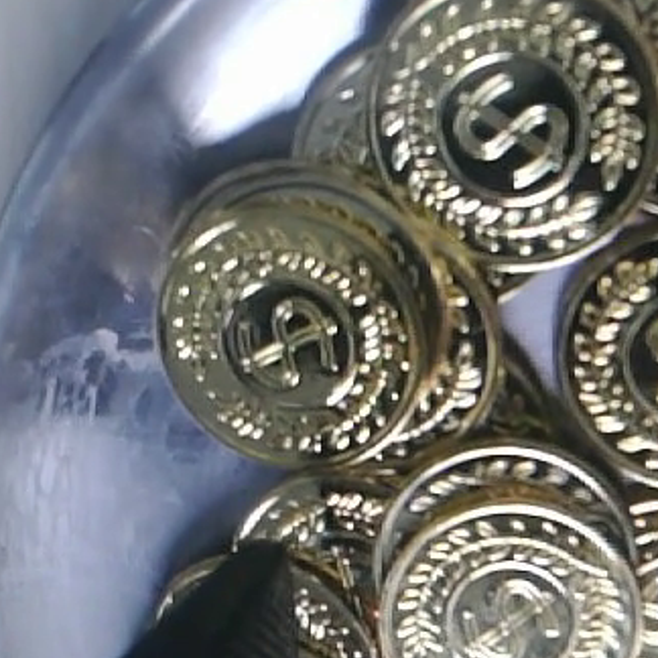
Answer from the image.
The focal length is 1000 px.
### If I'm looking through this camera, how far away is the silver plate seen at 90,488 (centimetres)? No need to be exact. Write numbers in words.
Fourteen centimetres

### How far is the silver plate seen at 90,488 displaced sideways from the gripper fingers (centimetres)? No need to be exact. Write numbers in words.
Left by five centimetres

